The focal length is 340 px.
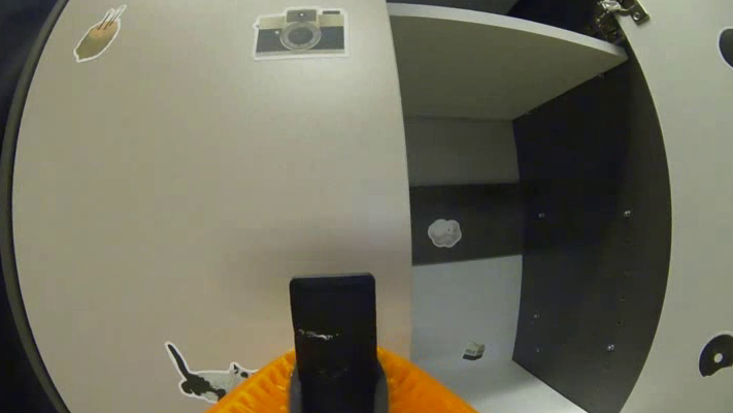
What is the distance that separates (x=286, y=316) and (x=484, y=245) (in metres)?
0.391

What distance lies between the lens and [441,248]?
0.461m

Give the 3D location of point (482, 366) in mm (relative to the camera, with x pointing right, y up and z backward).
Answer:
(201, -298, -467)

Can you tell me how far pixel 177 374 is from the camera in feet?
0.431

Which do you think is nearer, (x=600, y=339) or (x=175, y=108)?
(x=175, y=108)

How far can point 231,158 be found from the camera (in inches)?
5.42

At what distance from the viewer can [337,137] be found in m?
0.143

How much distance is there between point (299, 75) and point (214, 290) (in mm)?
121

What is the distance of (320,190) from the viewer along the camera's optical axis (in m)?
0.141

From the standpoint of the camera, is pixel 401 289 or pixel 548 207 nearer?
pixel 401 289

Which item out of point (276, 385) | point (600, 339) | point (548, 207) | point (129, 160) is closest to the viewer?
point (276, 385)

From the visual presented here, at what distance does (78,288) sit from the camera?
125mm

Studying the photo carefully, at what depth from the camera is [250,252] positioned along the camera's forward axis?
0.451 feet

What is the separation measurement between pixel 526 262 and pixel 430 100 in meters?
0.305

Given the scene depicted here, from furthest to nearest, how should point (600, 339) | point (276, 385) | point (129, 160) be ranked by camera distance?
1. point (600, 339)
2. point (129, 160)
3. point (276, 385)

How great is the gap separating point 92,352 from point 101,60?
7.88 inches

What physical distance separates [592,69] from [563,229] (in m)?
0.219

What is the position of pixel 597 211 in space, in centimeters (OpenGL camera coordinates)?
(25.0, -0.5, -29.2)

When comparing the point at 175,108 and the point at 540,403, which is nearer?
the point at 175,108

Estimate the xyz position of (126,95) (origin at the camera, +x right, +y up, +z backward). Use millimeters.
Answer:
(-126, 68, -132)

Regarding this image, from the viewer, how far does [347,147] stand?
0.470 feet

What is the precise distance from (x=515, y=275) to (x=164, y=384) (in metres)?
0.486

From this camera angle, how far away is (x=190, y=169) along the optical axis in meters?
0.135
